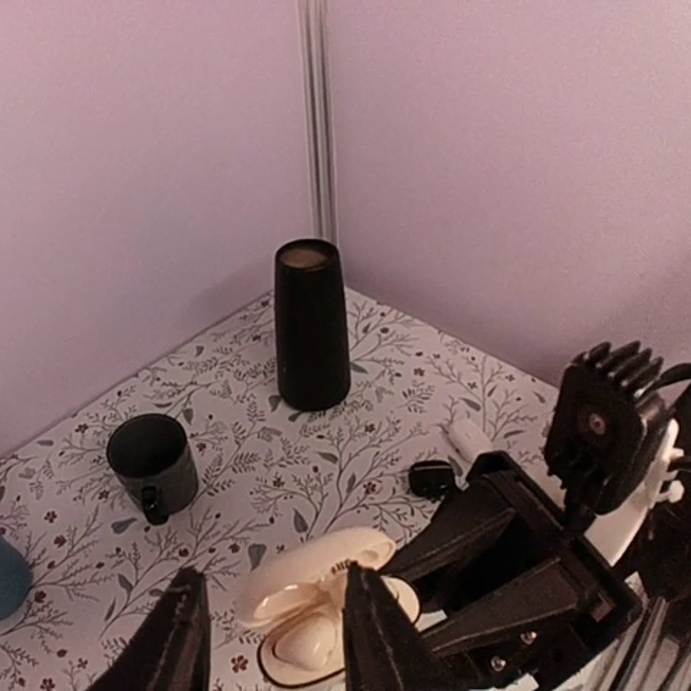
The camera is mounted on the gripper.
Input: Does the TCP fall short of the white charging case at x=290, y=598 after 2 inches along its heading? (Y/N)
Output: N.
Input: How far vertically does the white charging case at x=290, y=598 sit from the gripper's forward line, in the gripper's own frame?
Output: Go 1.4 inches down.
